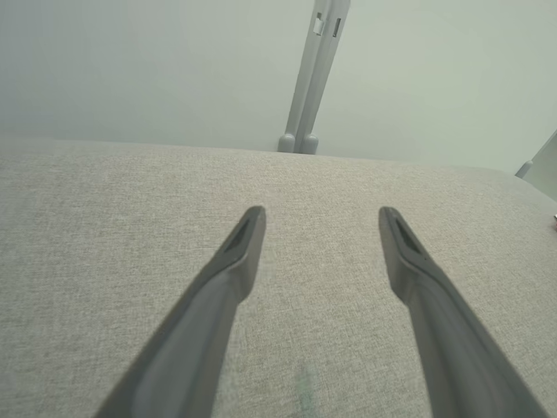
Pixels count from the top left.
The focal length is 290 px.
Query: Order the grey upright post at x=314, y=75 and the spot at x=51, y=63 by distance to the camera: which is closest?
(1) the spot at x=51, y=63
(2) the grey upright post at x=314, y=75
Result: (1)
Query: camera to the spot at x=302, y=44 distance pls
(1) 259 mm
(2) 518 mm
Result: (2)
Query: Can you tell me which is farther away, the spot at x=541, y=119 or the spot at x=511, y=68?
(1) the spot at x=511, y=68
(2) the spot at x=541, y=119
Result: (2)
Query: Quick one: the spot at x=264, y=316 or the spot at x=284, y=92, which is farther out from the camera?
(1) the spot at x=284, y=92
(2) the spot at x=264, y=316
Result: (1)
